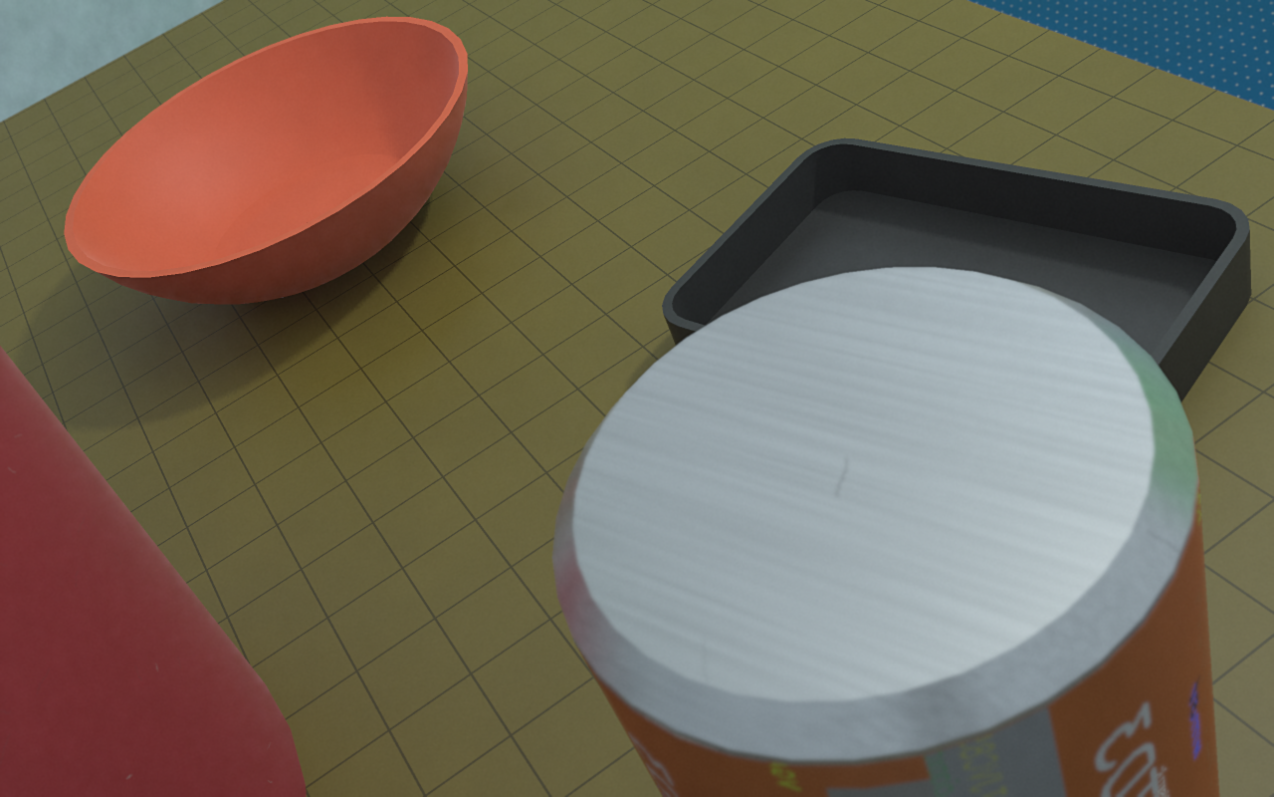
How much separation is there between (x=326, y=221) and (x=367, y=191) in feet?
0.05

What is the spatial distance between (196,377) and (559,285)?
120 millimetres

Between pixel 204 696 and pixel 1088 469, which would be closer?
pixel 1088 469

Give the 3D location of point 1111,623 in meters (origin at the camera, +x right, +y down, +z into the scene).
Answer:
(0.046, 0.022, 0.131)

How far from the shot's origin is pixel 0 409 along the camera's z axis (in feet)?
0.72

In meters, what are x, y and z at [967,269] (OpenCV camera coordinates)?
(0.082, -0.032, 0.337)

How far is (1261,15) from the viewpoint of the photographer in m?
1.94

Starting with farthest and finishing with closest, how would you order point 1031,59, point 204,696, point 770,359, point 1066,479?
point 1031,59, point 204,696, point 770,359, point 1066,479

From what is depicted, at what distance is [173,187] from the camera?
47.5 centimetres

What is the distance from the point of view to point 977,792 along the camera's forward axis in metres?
0.14

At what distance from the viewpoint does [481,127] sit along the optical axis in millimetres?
479

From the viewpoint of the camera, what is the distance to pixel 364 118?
1.587ft

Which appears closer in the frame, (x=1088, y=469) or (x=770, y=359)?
(x=1088, y=469)

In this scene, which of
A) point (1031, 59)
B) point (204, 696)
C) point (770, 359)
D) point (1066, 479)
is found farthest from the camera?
point (1031, 59)

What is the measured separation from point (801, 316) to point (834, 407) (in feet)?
0.06

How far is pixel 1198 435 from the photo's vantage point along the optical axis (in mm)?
281

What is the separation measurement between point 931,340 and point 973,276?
0.040ft

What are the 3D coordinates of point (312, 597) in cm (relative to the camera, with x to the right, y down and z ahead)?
(-7.9, 4.8, 33.0)

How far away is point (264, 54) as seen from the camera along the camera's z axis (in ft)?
1.60

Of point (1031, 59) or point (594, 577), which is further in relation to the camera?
point (1031, 59)

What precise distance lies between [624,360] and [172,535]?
0.13 m

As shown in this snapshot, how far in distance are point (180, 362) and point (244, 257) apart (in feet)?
0.21

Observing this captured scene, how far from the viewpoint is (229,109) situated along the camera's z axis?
48.8 centimetres
